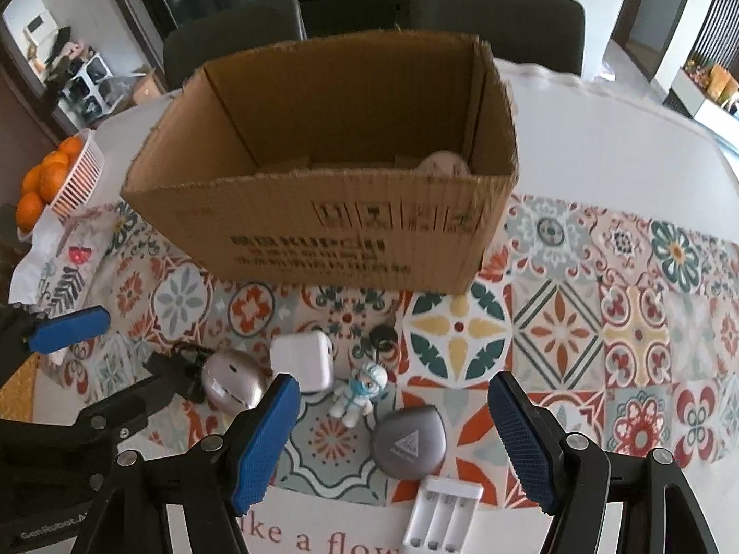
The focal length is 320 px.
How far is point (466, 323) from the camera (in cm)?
25.7
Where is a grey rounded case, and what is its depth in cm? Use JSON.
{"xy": [410, 443], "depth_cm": 20.1}
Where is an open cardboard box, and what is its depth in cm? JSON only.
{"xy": [336, 227], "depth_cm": 17.2}
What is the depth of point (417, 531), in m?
0.196
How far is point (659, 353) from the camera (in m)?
0.231
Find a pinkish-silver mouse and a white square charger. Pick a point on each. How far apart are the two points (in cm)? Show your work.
Pinkish-silver mouse: at (231, 383), depth ≈ 22.0 cm
White square charger: at (305, 360), depth ≈ 22.5 cm
Difference in the image plane ≈ 6.4 cm
Depth difference = 22.5 - 22.0 = 0.5 cm
Total distance = sqrt(difference in the image plane^2 + depth difference^2) = sqrt(6.4^2 + 0.5^2) = 6.4 cm
